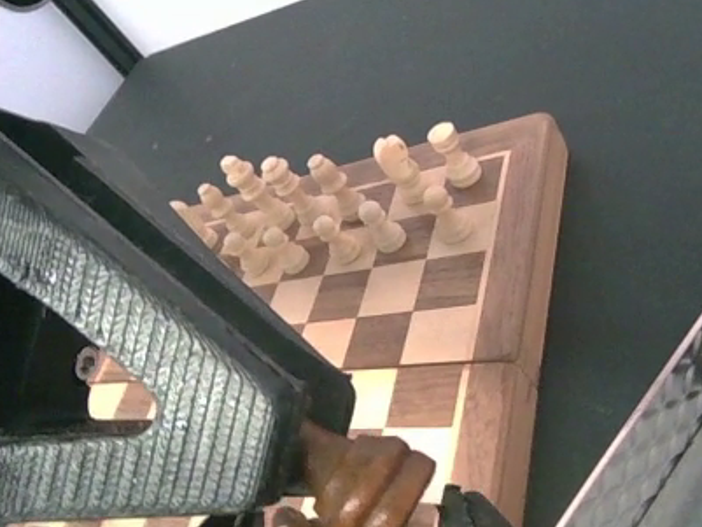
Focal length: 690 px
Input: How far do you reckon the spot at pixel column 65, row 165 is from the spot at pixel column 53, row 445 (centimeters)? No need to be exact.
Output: 5 centimeters.
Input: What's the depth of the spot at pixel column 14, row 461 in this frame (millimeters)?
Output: 81 millimeters.
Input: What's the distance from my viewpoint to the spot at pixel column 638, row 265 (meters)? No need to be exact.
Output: 0.29 meters.
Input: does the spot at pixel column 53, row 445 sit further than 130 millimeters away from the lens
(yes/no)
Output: No.
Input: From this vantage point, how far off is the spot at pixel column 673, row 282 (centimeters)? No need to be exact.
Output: 28 centimeters.
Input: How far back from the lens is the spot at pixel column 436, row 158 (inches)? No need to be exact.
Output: 14 inches.
